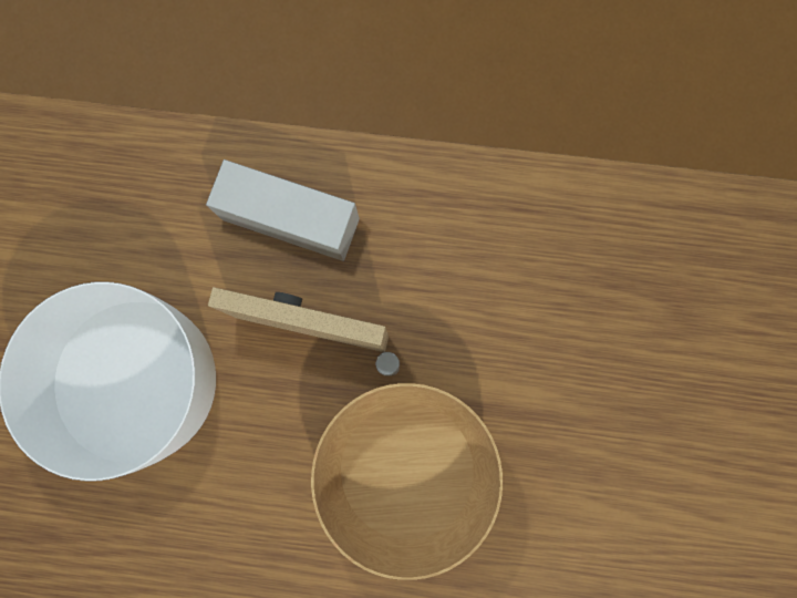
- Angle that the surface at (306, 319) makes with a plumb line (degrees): 90
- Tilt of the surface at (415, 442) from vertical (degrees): 90
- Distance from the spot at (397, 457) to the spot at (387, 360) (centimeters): 12.5
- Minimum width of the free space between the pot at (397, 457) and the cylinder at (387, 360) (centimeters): 1.4
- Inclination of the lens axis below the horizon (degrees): 82
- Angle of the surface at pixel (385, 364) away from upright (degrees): 90
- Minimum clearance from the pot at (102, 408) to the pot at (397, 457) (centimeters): 14.2
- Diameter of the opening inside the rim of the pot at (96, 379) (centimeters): 20.8
